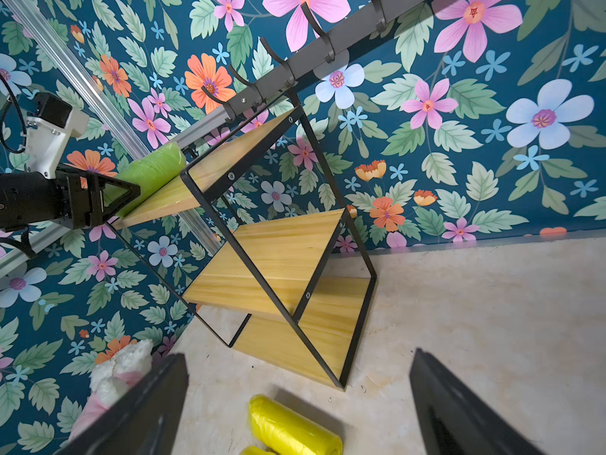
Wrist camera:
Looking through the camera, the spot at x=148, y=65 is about 21 inches away.
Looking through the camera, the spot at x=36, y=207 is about 10 inches away.
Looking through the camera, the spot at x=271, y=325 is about 22 inches away.
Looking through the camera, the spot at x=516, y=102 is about 14 inches away.
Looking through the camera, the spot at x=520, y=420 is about 11 inches away.
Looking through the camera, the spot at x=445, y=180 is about 18 inches away.
